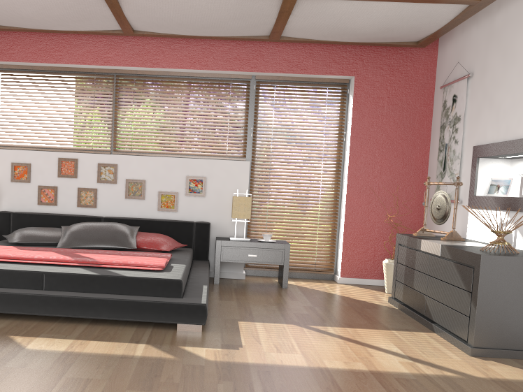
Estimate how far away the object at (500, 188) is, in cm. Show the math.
Endpoints: (486, 194), (511, 179)
True size ≈ 23.4 cm
Apparent size = sqrt((511 - 486)^2 + (194 - 179)^2) = 29 px
Focal length ≈ 620 px
Depth = focal length * true size / apparent size = 620 * 23.4 / 29 = 500.3 cm
